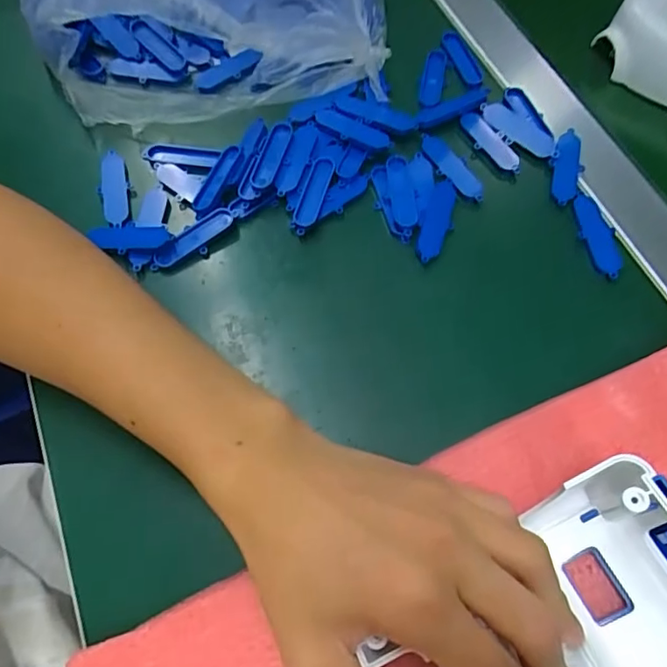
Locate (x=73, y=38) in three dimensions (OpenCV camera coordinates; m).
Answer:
(-0.161, -0.182, 0.331)

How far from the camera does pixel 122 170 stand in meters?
0.340

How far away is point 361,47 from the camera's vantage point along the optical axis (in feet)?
1.147

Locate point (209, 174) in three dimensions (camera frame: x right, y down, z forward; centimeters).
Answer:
(-7.7, -9.9, 33.3)

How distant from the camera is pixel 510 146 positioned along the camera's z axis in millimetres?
341

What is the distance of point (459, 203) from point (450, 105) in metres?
0.073

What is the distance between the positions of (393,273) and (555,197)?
0.111 meters

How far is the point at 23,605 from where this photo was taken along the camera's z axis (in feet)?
0.961

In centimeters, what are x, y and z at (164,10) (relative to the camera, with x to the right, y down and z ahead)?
(-10.9, -21.0, 34.7)

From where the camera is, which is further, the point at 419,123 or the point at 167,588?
the point at 419,123

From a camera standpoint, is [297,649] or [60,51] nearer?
[297,649]

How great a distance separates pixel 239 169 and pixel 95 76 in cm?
13.9

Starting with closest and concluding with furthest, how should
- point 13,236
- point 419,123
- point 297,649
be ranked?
point 297,649
point 13,236
point 419,123

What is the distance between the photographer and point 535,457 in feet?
0.843

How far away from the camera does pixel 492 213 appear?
32.4 centimetres

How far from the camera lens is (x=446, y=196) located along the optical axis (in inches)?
12.74

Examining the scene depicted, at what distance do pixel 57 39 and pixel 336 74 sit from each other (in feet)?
0.580

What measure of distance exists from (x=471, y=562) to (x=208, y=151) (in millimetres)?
279

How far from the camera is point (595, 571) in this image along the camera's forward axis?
23.8cm

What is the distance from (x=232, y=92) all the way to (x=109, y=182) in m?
0.098

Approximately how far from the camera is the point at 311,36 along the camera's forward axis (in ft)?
1.103

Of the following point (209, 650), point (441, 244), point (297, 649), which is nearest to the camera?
point (297, 649)
